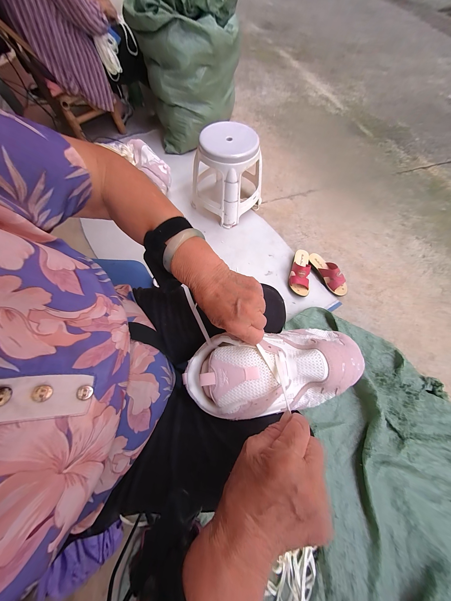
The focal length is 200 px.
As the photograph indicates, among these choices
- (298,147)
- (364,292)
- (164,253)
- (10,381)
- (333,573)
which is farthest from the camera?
(298,147)

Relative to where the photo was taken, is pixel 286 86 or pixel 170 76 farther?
pixel 286 86

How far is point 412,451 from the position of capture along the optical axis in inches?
25.38

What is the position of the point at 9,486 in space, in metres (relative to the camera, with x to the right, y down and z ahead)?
(-0.148, 0.128, 0.135)

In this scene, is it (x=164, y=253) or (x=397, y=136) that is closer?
(x=164, y=253)

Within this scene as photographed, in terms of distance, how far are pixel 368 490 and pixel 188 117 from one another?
171.2cm

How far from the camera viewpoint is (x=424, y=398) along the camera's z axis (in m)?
0.688

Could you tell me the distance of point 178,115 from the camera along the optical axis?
3.395 feet

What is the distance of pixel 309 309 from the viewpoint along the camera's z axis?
827 millimetres

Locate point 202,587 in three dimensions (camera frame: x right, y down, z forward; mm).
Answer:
(-15, 196, 134)

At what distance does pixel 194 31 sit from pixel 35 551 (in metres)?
1.459

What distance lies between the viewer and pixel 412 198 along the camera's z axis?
1.158 meters

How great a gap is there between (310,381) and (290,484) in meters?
0.149

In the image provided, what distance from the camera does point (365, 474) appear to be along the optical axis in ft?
1.956

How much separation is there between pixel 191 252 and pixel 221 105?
1272 millimetres

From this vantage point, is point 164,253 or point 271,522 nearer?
point 271,522

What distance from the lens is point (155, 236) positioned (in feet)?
0.791

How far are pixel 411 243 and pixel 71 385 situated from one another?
4.686 feet

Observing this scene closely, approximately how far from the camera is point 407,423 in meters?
0.655

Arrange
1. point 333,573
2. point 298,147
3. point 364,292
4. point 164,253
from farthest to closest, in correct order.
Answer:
point 298,147
point 364,292
point 333,573
point 164,253

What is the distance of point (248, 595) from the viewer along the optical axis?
13.5cm

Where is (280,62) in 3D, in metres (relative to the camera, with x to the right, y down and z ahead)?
(0.499, -2.149, 1.775)

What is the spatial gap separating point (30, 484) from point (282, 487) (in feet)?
0.600
